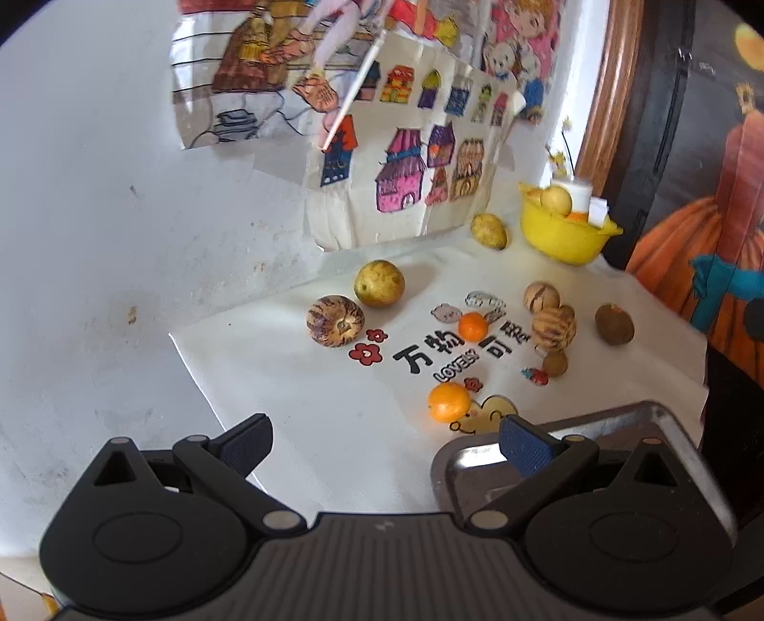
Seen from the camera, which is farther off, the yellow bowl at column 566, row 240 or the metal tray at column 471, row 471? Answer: The yellow bowl, by depth.
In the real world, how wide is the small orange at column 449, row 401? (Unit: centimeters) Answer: 3.6 cm, roughly.
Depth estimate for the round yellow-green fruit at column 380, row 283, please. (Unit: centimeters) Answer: That's 37.0 cm.
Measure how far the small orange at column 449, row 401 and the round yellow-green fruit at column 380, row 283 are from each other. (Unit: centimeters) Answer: Close to 15.0 cm.
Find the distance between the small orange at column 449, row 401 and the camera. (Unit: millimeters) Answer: Depth: 281 mm.
